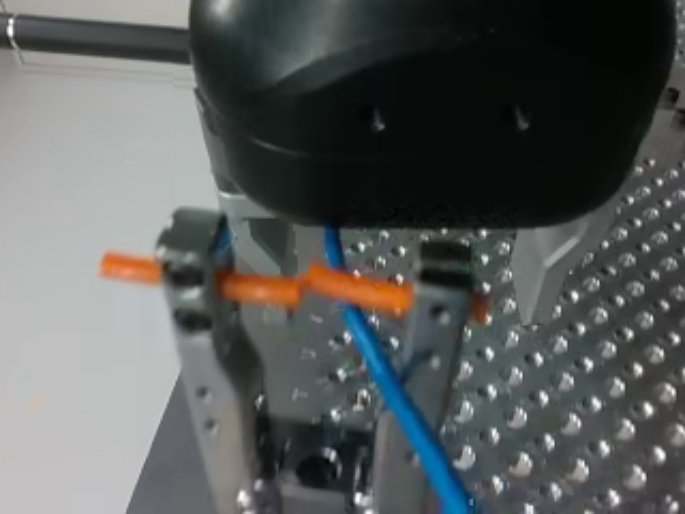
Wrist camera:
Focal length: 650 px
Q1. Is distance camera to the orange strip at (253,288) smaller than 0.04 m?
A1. no

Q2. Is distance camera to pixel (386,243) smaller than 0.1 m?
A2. no

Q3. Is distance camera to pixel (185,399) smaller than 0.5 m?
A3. yes

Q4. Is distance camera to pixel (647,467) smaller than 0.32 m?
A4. yes

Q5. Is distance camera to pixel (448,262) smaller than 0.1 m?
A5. yes

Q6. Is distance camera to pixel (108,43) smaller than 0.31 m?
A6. no

